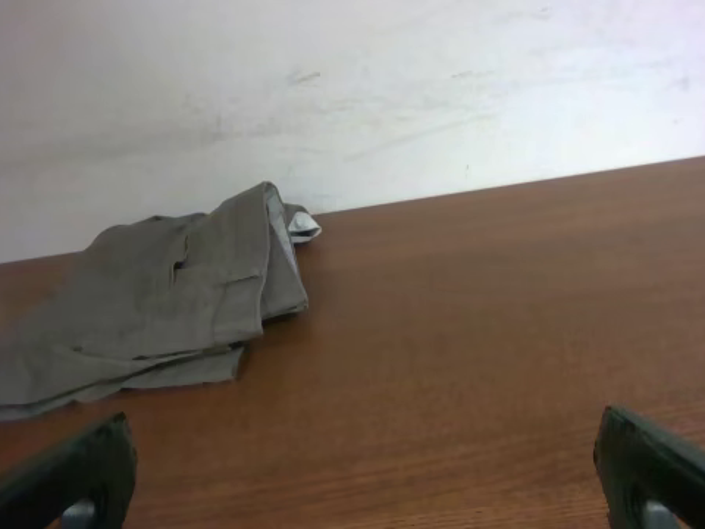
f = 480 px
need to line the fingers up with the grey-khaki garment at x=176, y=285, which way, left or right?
left
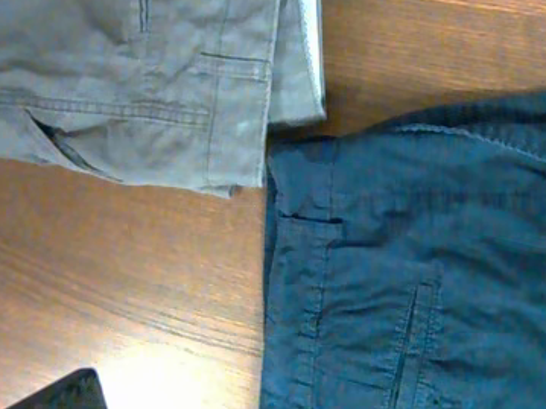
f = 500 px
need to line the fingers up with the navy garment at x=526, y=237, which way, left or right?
right
